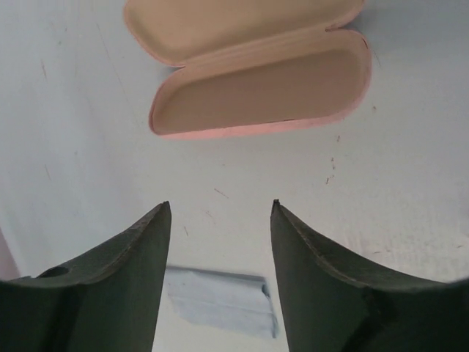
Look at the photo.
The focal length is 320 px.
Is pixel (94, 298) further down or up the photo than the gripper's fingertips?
down
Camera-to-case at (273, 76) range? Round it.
9 inches
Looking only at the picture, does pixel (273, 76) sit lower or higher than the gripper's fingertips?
higher
